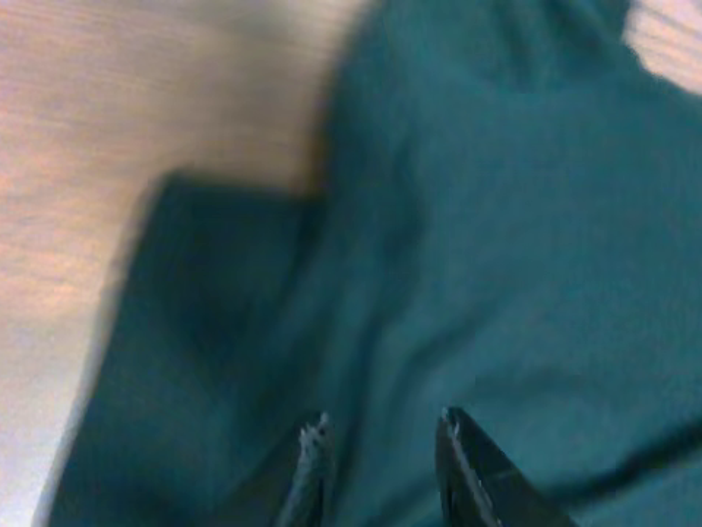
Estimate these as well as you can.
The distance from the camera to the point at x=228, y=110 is 0.234 metres.
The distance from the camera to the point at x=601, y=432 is 0.259 metres.
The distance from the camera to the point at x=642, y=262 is 0.279 metres.
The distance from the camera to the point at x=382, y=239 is 0.243 metres.
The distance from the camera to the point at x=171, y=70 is 0.230 metres.
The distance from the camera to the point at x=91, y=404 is 0.206 metres.
